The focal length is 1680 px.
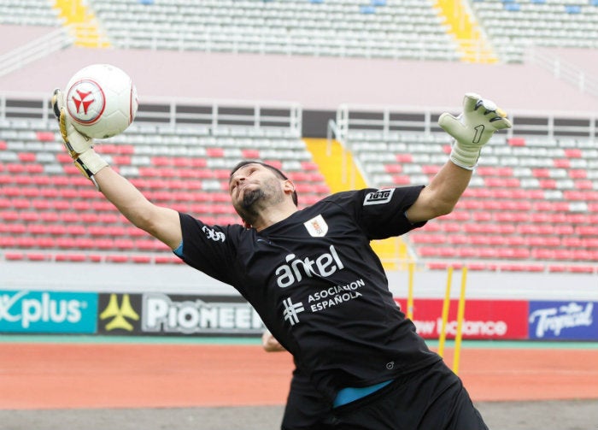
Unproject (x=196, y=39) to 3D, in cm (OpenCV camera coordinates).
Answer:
(-294, -500, 4797)

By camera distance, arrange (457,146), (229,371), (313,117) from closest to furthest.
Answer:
(457,146), (229,371), (313,117)

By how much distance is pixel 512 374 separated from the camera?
24297 mm

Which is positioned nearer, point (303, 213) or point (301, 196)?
point (303, 213)

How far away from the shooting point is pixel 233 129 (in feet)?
134

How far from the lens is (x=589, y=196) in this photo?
40.1 m

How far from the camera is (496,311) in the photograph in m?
30.4

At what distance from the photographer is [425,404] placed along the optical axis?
6.42 meters

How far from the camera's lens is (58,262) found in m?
31.4

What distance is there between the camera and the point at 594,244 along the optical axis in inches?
1479

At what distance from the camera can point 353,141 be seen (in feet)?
137

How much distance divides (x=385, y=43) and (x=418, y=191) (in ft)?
143

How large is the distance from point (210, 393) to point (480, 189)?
2024 cm

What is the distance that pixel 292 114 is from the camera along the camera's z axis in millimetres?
40969

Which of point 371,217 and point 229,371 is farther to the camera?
point 229,371

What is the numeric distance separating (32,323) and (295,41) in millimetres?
21056

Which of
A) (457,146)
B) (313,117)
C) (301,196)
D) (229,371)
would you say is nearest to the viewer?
(457,146)

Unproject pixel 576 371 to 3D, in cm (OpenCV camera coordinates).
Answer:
(417, 235, 2528)

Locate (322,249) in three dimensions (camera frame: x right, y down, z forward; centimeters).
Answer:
(9, 13, 655)

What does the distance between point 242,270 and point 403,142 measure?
35479 mm

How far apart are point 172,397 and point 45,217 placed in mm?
15592

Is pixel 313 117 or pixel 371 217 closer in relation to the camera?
pixel 371 217

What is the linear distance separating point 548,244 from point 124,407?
20.7m
